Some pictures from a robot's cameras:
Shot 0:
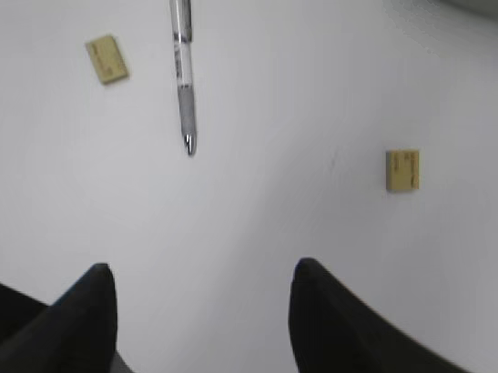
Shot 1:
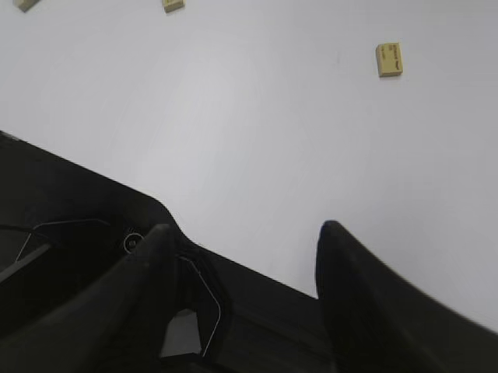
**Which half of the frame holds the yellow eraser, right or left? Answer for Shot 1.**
right

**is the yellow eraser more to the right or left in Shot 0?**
left

